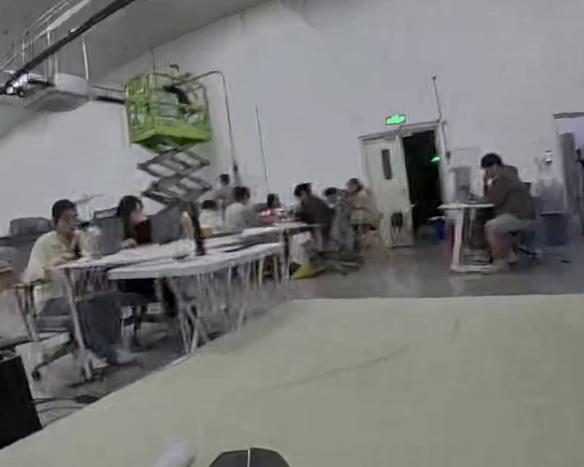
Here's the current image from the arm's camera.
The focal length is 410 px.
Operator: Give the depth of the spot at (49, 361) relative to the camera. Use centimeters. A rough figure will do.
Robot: 231
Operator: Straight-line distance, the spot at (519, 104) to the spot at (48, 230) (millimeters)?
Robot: 6973
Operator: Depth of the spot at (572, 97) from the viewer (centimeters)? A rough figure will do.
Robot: 571
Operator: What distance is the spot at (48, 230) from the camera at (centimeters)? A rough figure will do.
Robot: 250
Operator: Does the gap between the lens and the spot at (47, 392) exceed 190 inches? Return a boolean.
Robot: False
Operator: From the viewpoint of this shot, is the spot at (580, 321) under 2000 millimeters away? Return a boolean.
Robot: True
